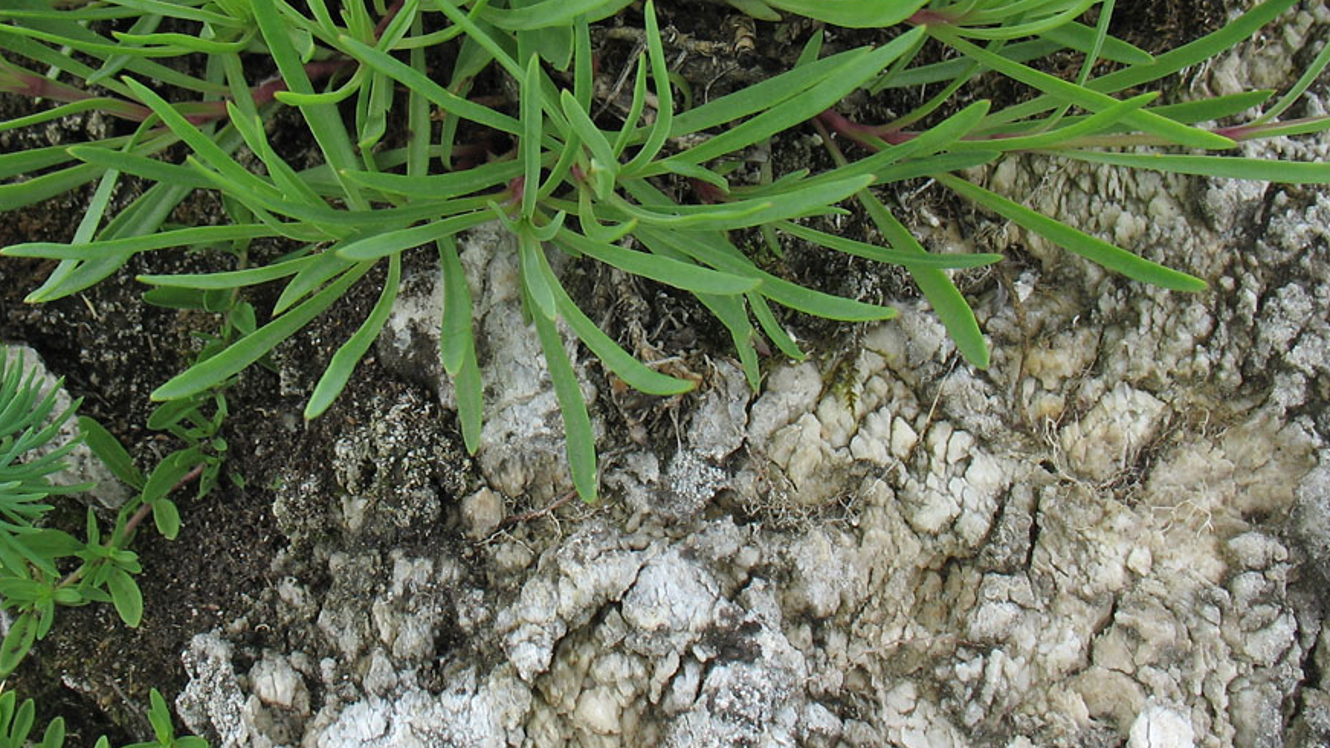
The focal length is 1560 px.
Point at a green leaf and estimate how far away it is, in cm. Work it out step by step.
Location: (1075, 238)
Opposite edges: (939, 179), (1197, 292)
Apparent size = sqrt((1197 - 939)^2 + (292 - 179)^2) = 282 px
Physical size ≈ 4.1 cm
Depth = focal length * physical size / apparent size = 1560 * 4.1 / 282 = 22.7 cm
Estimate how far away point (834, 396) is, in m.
0.26
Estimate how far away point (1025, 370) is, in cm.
26.4
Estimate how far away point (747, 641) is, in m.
0.25
